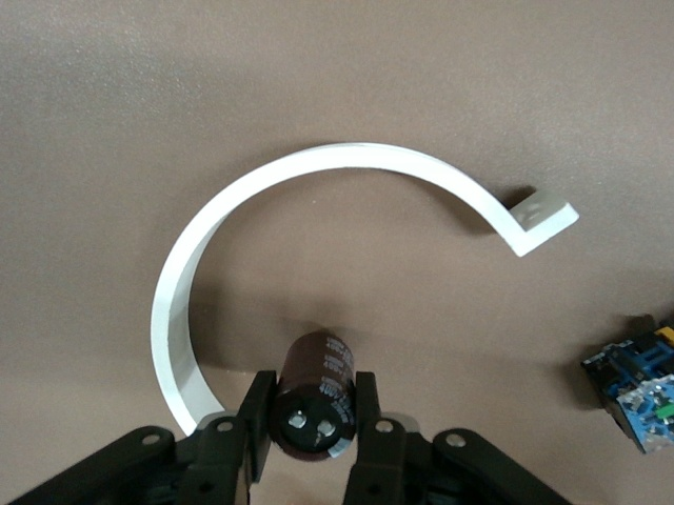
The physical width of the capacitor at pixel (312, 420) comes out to 0.027 metres.
